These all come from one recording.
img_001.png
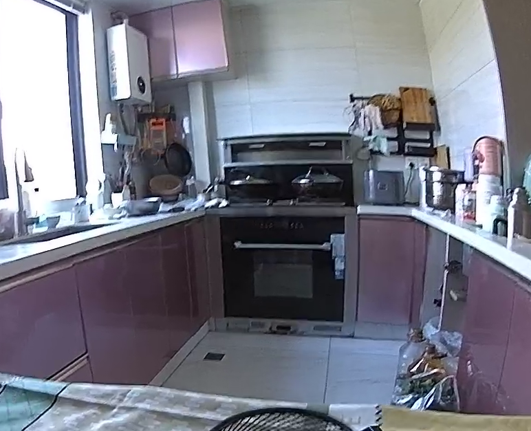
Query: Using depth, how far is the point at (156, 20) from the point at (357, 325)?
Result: approximately 2.49 m
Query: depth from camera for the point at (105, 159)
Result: approximately 2.47 m
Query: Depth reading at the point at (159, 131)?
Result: approximately 2.95 m
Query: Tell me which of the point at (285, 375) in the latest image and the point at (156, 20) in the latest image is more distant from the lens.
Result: the point at (156, 20) in the latest image
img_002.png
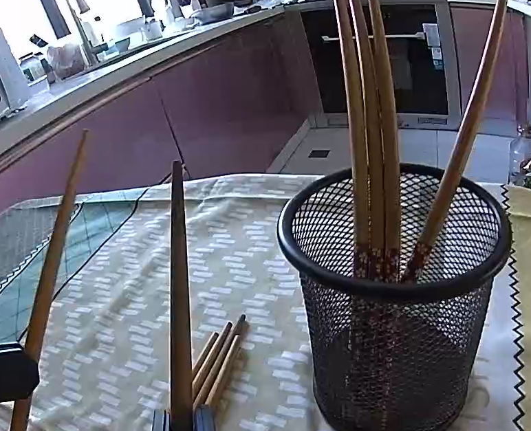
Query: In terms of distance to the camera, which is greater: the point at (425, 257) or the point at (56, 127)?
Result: the point at (56, 127)
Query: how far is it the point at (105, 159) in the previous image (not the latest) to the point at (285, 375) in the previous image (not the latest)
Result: approximately 1.65 m
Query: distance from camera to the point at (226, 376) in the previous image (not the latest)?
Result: approximately 1.99 m
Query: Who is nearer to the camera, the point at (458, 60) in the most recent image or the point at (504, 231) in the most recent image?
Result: the point at (504, 231) in the most recent image
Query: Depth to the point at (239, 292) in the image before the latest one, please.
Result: approximately 2.59 m
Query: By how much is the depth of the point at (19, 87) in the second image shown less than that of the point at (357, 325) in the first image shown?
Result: 1.53 m
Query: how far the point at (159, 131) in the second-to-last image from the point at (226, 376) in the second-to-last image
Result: approximately 1.80 m
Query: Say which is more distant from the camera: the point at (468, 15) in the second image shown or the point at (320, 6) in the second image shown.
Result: the point at (320, 6) in the second image shown
